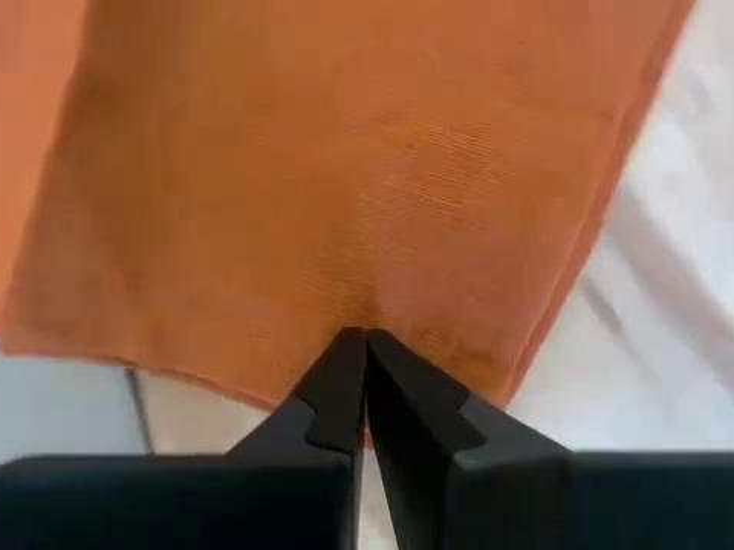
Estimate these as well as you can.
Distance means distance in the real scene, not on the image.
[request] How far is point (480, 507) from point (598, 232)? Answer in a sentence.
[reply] Measured point to point, point (480, 507) and point (598, 232) are 74 millimetres apart.
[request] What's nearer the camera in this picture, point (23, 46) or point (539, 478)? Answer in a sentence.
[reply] Out of point (23, 46) and point (539, 478), closest to the camera is point (539, 478).
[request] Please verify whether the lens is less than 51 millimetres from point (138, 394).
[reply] No
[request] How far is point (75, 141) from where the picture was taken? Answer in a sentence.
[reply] Point (75, 141) is at a depth of 107 millimetres.
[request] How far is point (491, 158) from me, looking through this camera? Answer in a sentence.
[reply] From where the picture was taken, point (491, 158) is about 108 millimetres away.
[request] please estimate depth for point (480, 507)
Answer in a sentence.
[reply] Point (480, 507) is at a depth of 53 millimetres.
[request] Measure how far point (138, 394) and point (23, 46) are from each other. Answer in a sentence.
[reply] The distance of point (138, 394) from point (23, 46) is about 88 millimetres.
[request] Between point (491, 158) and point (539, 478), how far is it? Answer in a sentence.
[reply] distance from point (539, 478) to point (491, 158) is roughly 78 millimetres
